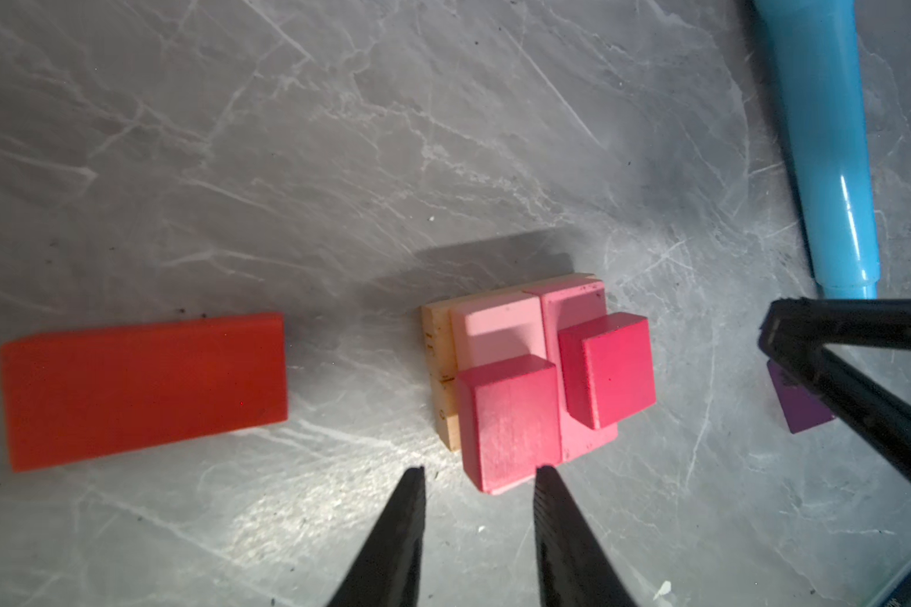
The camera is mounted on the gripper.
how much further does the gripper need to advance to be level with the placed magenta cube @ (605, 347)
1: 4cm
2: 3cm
1
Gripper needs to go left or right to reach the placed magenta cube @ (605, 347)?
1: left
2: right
2
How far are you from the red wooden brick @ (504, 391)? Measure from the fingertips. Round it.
3cm.
